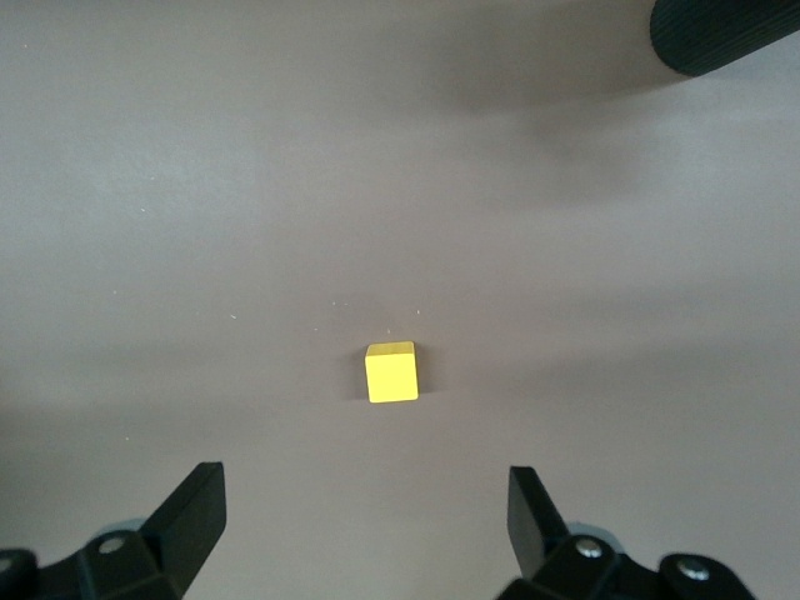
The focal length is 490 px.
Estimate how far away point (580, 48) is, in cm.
46.3
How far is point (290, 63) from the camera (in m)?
0.470
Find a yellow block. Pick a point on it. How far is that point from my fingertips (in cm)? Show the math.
Where the fingertips would meet: pixel (371, 478), depth ≈ 16.4 cm
Yellow block: pixel (390, 363), depth ≈ 48.0 cm
Ahead = object depth - fingertip depth = 48.0 - 16.4 = 31.6 cm
Right of the fingertips ≈ -0.2 cm
Down from the fingertips ≈ 0.1 cm
Total distance = sqrt(ahead^2 + right^2 + down^2) = sqrt(31.6^2 + (-0.2)^2 + 0.1^2) = 31.6 cm
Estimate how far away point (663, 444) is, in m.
0.542
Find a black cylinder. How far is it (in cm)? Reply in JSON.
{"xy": [698, 36], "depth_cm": 39.2}
